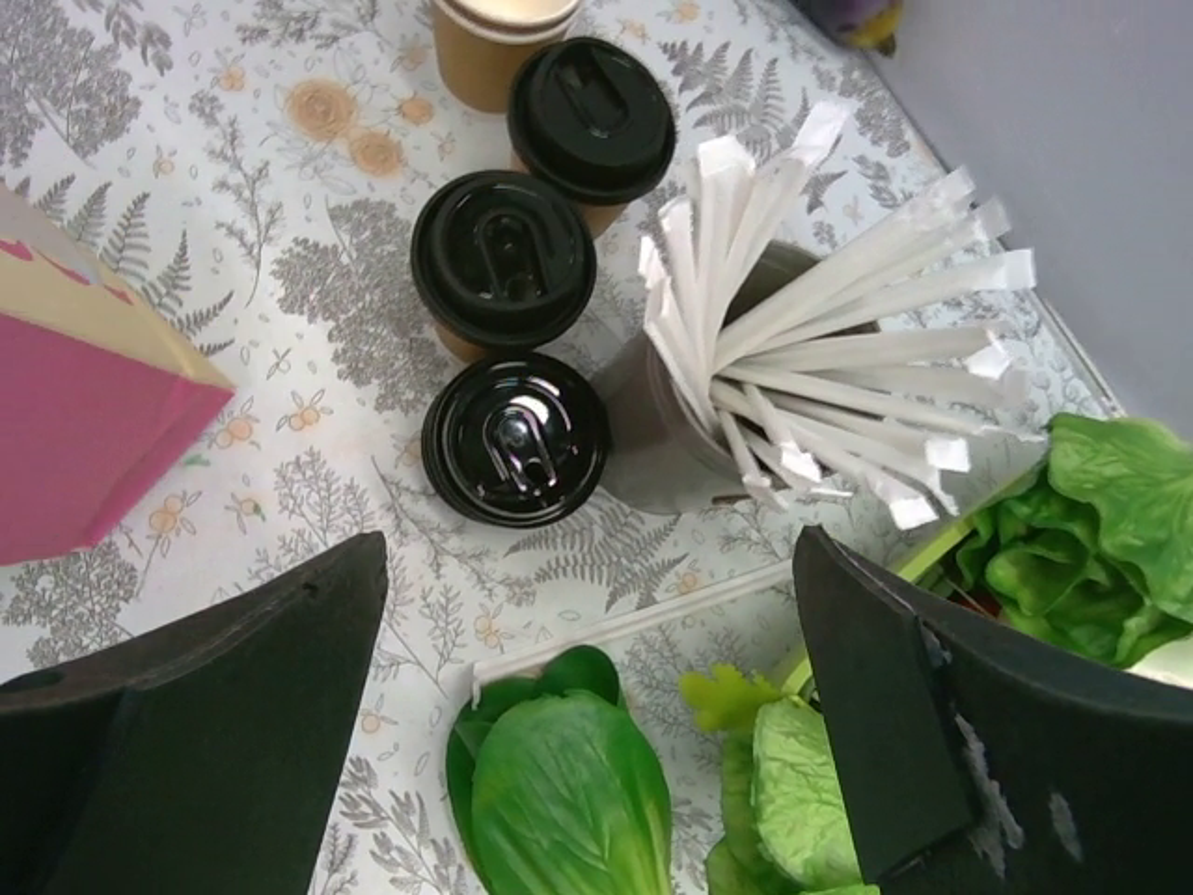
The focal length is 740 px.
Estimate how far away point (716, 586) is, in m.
0.44
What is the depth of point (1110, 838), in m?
0.06
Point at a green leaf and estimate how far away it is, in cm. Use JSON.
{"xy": [569, 784], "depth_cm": 34.2}
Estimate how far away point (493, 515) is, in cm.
36.8
